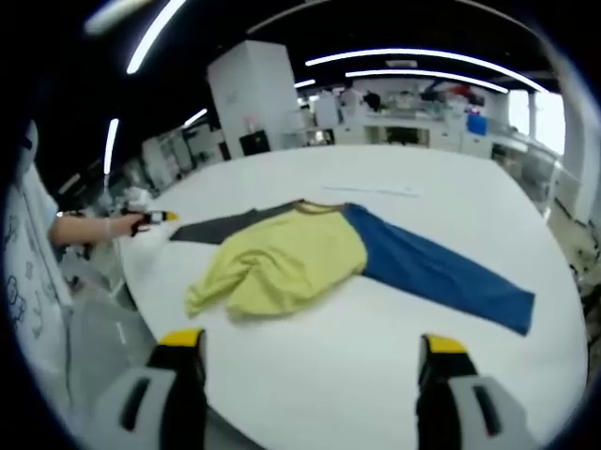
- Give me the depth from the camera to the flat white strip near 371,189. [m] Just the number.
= 0.526
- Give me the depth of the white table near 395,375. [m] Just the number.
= 0.168
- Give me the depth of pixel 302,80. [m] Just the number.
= 4.266
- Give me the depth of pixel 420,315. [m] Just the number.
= 0.220
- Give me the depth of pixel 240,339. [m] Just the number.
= 0.244
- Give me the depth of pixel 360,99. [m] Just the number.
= 3.568
